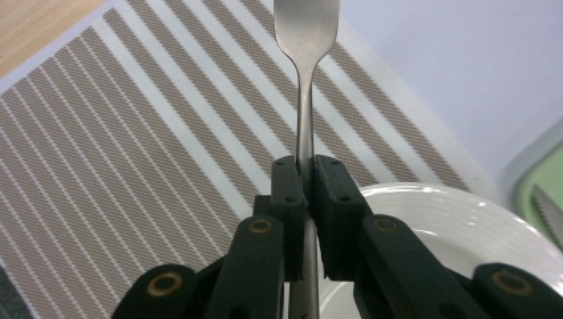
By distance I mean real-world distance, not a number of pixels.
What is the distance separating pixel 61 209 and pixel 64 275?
47 millimetres

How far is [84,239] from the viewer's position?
8.09 inches

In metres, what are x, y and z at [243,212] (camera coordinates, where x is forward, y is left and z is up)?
(0.204, 0.027, -0.037)

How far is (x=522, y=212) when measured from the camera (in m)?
0.190

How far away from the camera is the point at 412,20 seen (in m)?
0.214

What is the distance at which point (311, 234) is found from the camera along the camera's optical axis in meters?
0.092

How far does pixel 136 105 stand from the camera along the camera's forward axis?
217 millimetres

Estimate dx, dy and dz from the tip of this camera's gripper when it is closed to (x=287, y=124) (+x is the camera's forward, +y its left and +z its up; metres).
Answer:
(0.097, 0.005, 0.033)

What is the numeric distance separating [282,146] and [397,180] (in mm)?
84

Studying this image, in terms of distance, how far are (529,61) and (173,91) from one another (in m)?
0.261

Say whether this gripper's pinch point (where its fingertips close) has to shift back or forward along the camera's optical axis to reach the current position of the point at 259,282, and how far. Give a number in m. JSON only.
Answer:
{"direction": "back", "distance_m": 0.062}

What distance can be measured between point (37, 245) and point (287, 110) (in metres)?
0.205

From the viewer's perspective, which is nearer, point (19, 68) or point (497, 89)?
point (497, 89)

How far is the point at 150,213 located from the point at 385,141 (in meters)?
0.176

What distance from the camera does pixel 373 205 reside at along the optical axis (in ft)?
0.550

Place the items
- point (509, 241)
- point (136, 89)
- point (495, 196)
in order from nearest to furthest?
1. point (509, 241)
2. point (495, 196)
3. point (136, 89)

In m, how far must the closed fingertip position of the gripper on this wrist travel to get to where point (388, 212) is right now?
0.080

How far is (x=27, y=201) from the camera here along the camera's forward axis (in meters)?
0.211

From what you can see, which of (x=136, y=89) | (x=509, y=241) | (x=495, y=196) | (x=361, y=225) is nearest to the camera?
(x=361, y=225)

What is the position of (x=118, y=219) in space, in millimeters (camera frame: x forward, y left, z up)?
(206, 117, -43)

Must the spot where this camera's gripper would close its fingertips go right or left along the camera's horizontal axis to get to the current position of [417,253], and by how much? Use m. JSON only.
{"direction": "right", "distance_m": 0.018}

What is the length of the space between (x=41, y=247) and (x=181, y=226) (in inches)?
4.07

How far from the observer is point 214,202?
0.673 feet

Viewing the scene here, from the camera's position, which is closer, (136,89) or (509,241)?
(509,241)

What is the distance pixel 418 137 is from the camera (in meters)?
0.204

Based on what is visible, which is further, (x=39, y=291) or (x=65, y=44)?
(x=65, y=44)

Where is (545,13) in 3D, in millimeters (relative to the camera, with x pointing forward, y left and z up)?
(210, -192, 106)
